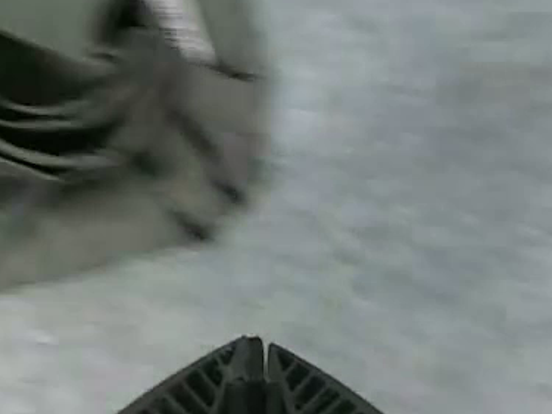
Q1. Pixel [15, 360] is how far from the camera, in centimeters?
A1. 25.0 centimeters

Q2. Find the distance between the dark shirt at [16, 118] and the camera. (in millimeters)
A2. 233 millimeters

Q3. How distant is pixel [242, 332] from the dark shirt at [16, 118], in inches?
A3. 4.3 inches

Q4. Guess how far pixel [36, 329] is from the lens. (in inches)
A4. 9.9 inches

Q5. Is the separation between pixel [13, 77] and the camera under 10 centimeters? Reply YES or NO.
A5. NO

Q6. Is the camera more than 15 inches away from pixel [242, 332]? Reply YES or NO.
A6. NO

